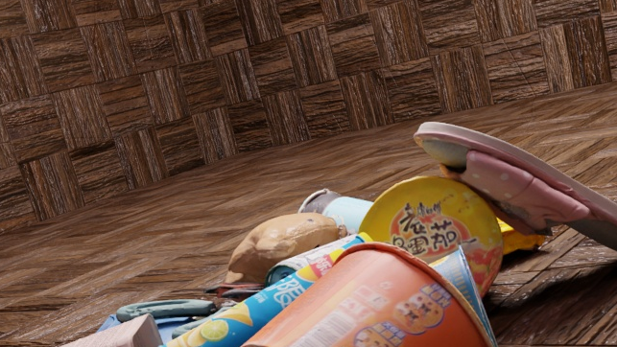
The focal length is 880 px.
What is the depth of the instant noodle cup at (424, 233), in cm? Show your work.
Edges: (375, 199), (502, 259)
Physical span ≈ 14.0 cm
Apparent span = √((502 - 375)² + (259 - 199)²) = 140 px
Distance = focal length · physical span / apparent span = 880 · 14.0 / 140 = 88.0 cm
